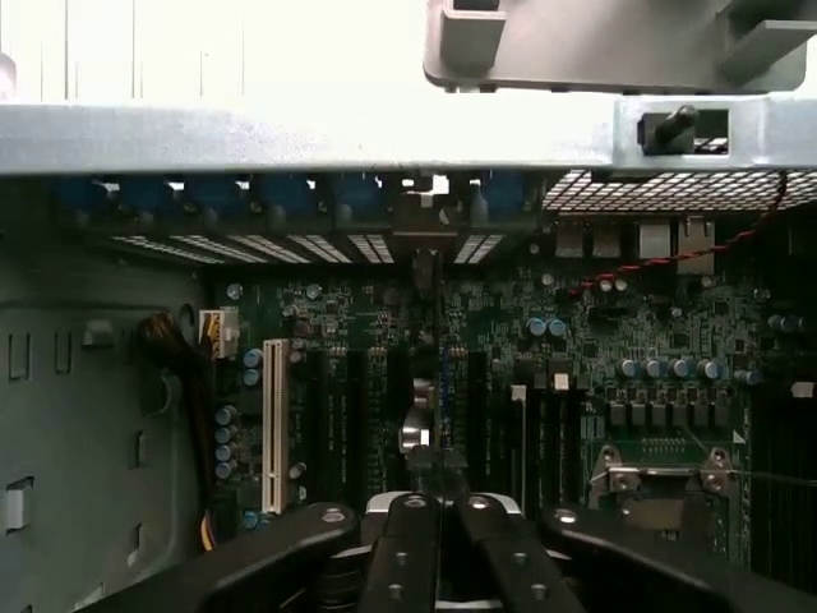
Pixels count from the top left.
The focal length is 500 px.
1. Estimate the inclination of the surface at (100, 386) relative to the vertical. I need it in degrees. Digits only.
0
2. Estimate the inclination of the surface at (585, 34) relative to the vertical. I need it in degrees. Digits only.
84
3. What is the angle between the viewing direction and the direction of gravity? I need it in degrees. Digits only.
7
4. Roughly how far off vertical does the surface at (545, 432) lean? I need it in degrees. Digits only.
81
